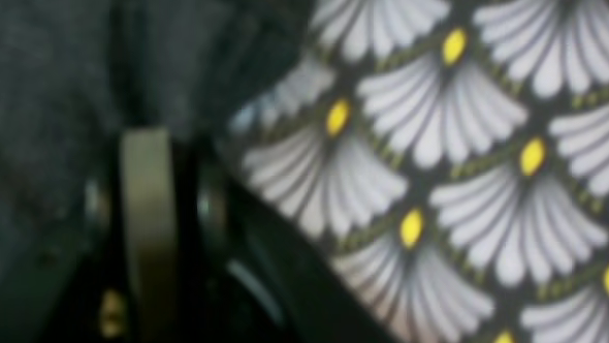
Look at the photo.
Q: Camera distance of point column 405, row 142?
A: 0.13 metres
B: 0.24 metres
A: A
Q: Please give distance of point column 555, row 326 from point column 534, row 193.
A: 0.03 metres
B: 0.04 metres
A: A
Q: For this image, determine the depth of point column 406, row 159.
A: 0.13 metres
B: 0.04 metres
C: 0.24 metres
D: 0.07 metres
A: A
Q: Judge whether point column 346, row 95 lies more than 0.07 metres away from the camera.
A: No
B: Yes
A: B
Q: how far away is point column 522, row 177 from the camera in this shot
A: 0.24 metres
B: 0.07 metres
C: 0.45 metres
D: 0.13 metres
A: D
